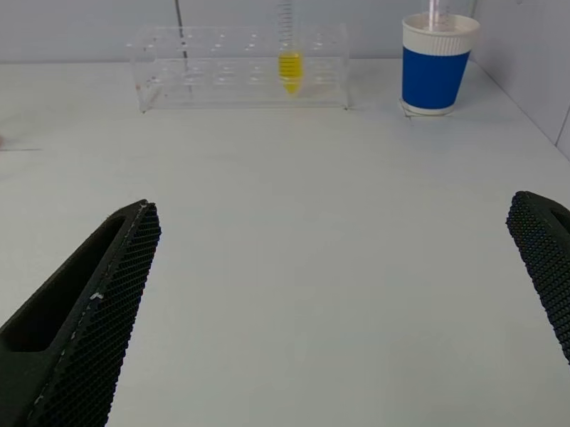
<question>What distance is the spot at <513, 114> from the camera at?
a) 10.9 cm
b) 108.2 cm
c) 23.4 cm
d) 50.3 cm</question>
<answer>d</answer>
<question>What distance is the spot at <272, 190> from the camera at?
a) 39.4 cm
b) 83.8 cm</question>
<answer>a</answer>
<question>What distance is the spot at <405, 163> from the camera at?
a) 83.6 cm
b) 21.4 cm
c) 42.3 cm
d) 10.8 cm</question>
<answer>c</answer>
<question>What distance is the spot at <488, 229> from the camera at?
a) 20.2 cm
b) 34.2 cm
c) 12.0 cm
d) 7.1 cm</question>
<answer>b</answer>
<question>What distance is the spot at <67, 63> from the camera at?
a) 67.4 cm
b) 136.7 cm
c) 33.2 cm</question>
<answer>a</answer>
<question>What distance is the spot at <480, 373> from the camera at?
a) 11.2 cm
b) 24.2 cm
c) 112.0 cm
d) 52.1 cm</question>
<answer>b</answer>
